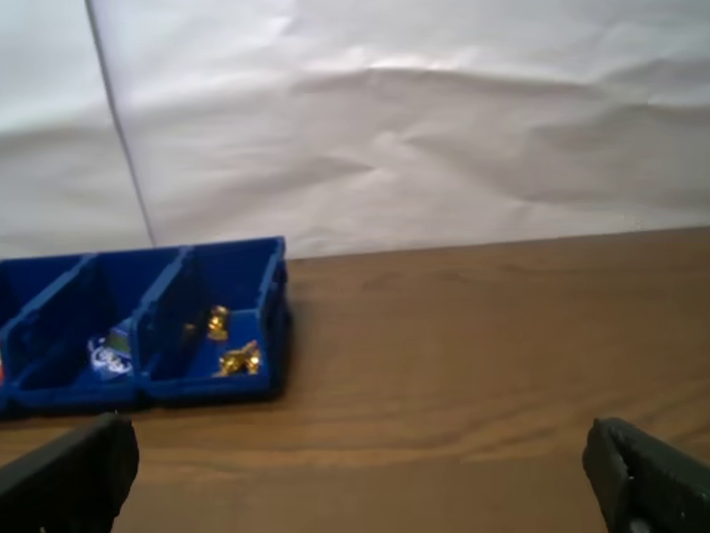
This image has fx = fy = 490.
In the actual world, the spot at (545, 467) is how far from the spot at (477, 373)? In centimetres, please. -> 10.0 centimeters
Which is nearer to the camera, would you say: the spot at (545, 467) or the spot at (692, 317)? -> the spot at (545, 467)
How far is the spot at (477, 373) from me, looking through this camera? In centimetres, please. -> 39.6 centimeters
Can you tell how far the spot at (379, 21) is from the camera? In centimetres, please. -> 50.5 centimeters
